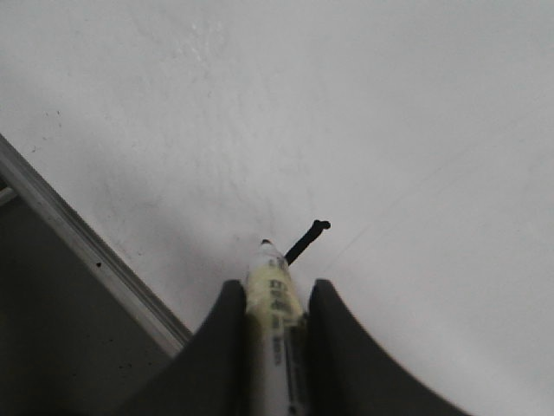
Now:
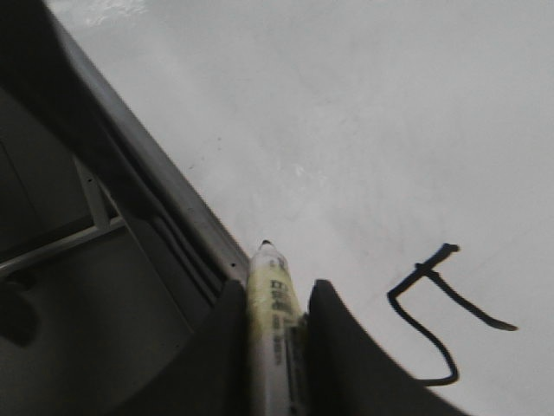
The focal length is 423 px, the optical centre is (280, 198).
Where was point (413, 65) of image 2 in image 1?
[261, 2]
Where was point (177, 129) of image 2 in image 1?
[8, 104]
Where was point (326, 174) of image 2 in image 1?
[184, 149]
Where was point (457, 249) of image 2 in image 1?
[328, 225]
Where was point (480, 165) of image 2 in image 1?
[345, 125]
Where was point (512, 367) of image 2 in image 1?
[392, 348]
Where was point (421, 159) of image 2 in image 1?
[283, 122]
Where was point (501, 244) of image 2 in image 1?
[373, 216]
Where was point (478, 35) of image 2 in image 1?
out of view
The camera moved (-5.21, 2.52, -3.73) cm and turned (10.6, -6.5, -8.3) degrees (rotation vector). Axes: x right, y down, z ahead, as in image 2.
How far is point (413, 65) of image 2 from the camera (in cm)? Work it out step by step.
Same point in image 1: (261, 2)
Lens distortion: small
Corrected for the turn = (261, 2) rotated by (-10.6, 6.5, 8.3) degrees = (330, 92)
Parallax in x = 330 − 413 = -83 px
Pixels from centre = 330 − 280 = 50 px
Depth = (focal length × move right − pixels from centre × move ahead) / parallax = (423 × (-5.21) − 50 × (-3.73)) / (-83) = (-2203.83 − (-186.5)) / (-83) = -2017.33 / (-83) = 24.3 cm
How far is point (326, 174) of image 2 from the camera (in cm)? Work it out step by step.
Same point in image 1: (184, 149)
Lens distortion: small
Corrected for the turn = (184, 149) rotated by (-10.6, 6.5, 8.3) degrees = (236, 218)
Parallax in x = 236 − 326 = -90 px
Pixels from centre = 236 − 280 = -44 px
Depth = (focal length × move right − pixels from centre × move ahead) / parallax = (423 × (-5.21) − (-44) × (-3.73)) / (-90) = (-2203.83 − 164.12) / (-90) = -2367.95 / (-90) = 26.3 cm
